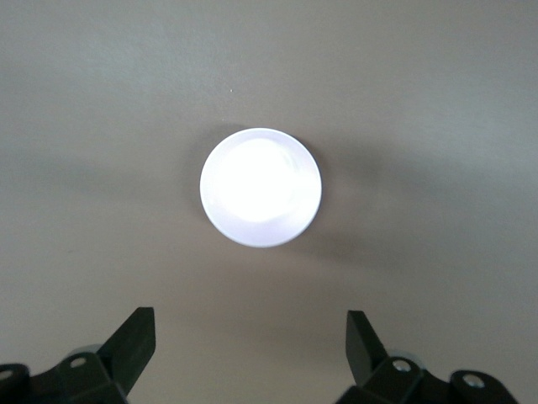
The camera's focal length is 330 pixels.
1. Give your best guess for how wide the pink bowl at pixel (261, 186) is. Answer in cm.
about 12.6 centimeters
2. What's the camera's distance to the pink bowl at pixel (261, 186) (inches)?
about 13.6 inches
